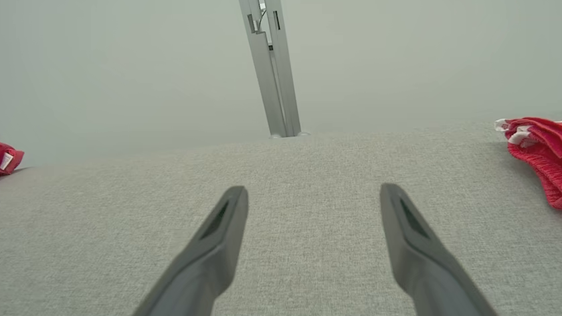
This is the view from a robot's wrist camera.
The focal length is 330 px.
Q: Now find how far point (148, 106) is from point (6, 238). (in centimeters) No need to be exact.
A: The distance is about 50 cm.
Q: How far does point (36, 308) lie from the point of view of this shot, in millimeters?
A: Around 261 mm.
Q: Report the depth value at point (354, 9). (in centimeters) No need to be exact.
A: About 64 cm from the camera.
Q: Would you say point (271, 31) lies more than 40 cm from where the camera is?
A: Yep
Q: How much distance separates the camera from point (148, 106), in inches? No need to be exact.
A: Maybe 32 in.
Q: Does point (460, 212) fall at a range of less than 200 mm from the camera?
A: Nope
